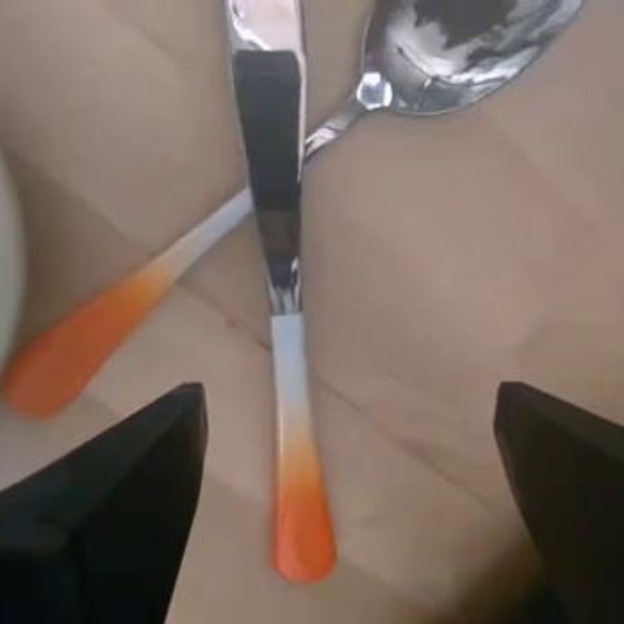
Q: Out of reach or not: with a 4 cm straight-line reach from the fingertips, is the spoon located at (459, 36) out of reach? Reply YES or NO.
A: YES
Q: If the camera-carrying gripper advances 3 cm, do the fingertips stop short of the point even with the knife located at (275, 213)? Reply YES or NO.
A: YES
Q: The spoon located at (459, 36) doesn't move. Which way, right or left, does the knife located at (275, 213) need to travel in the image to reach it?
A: right
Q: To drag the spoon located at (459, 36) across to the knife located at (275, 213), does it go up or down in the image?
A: down
